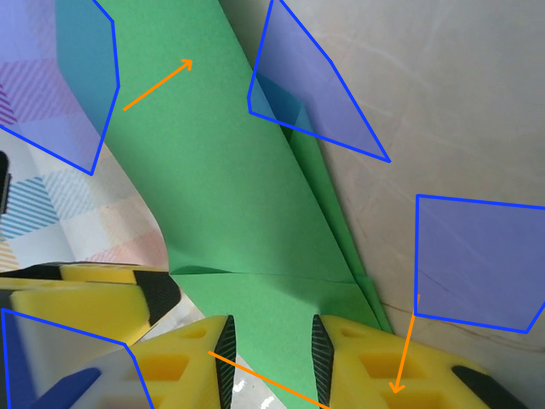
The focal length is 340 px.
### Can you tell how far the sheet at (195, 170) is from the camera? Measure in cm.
10.5

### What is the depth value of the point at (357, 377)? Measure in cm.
6.0

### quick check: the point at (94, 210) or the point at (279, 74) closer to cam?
point at (279, 74)

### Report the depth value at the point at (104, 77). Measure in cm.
12.0

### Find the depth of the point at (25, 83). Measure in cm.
31.4

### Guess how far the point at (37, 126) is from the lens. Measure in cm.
35.7

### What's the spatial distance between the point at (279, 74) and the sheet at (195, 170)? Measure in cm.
4.4

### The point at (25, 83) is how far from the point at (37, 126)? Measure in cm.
5.6

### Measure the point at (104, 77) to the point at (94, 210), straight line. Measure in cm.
20.1

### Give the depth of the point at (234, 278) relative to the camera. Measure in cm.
11.4

